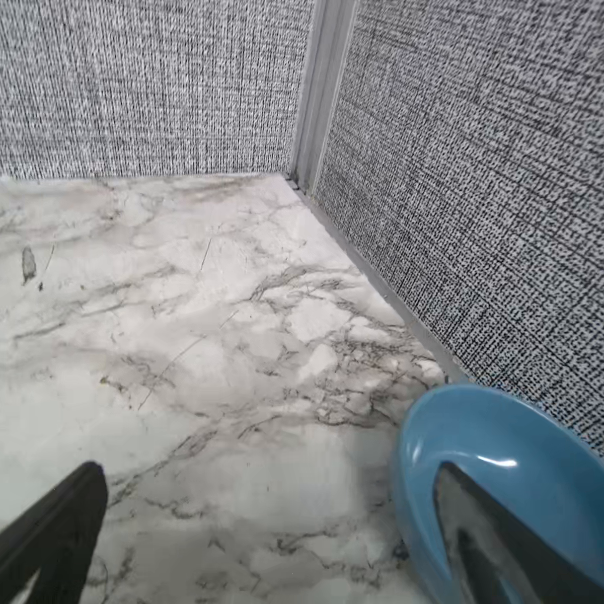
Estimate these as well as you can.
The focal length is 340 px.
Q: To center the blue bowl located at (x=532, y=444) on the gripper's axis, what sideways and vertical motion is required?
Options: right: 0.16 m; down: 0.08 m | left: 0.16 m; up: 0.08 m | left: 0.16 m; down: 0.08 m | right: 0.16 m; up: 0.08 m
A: right: 0.16 m; down: 0.08 m
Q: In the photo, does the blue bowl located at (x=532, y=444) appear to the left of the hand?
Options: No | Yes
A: No
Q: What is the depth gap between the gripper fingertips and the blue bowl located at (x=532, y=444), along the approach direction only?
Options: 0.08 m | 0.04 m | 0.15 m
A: 0.08 m
